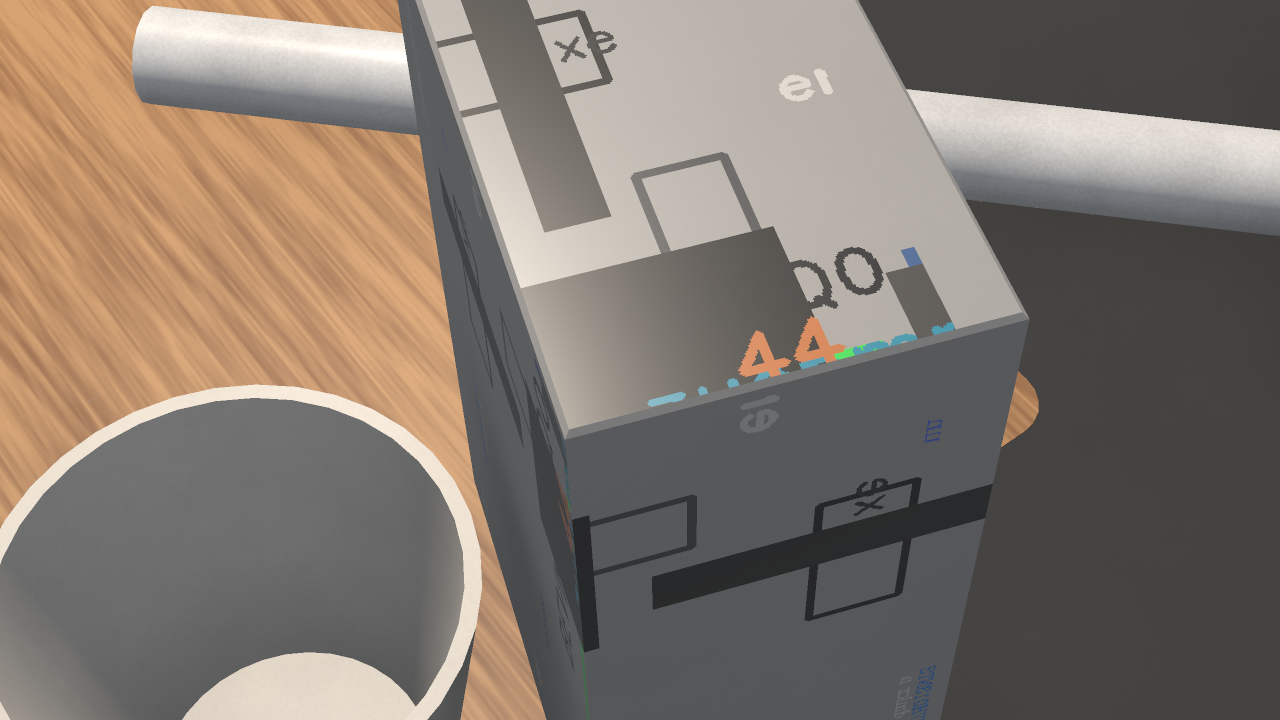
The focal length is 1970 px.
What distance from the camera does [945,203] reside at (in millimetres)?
266

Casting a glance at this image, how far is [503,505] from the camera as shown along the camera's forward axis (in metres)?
0.371

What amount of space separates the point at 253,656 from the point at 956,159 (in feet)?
0.649

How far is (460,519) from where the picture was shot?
342 millimetres

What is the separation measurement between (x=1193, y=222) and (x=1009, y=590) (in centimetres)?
10.8

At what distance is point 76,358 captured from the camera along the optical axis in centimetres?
46.1

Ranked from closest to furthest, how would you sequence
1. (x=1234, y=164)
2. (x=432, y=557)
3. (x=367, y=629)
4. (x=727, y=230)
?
(x=727, y=230) < (x=432, y=557) < (x=367, y=629) < (x=1234, y=164)

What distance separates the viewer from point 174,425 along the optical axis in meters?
0.360

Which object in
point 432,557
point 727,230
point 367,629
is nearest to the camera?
point 727,230

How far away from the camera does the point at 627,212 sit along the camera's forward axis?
0.266 metres

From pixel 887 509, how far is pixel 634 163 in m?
0.061

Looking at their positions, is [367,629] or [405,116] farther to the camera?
[405,116]

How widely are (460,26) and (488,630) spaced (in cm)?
16.6

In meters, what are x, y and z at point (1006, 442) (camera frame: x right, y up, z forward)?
(0.082, -0.018, 0.442)

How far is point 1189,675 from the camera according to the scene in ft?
1.333

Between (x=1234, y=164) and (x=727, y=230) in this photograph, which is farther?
(x=1234, y=164)

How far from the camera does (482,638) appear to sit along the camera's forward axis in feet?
1.360

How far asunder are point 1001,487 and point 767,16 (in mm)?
177

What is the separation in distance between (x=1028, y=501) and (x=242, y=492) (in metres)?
0.171

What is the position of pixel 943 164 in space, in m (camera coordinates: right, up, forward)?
(0.042, 0.027, 0.270)

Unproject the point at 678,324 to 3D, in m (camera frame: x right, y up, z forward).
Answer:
(0.005, 0.005, 0.254)

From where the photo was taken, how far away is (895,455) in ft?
0.890

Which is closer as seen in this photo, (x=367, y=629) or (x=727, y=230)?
(x=727, y=230)
